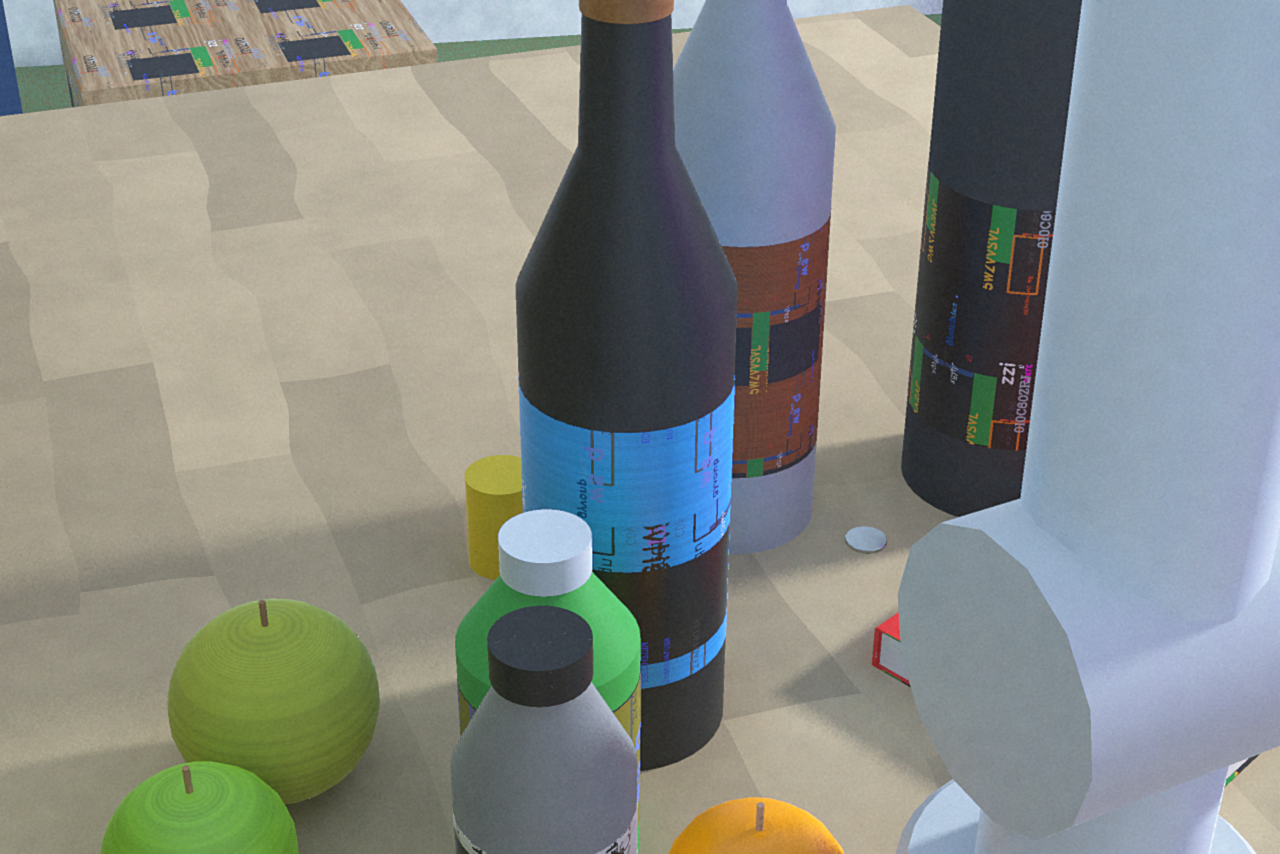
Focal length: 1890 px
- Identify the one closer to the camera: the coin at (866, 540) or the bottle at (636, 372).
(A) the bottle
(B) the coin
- A
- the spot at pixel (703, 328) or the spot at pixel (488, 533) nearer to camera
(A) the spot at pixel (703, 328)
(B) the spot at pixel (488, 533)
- A
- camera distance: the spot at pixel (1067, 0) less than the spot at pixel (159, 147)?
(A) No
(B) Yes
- B
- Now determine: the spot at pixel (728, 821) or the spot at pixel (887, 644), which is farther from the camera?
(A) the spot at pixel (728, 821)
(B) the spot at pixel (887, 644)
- B
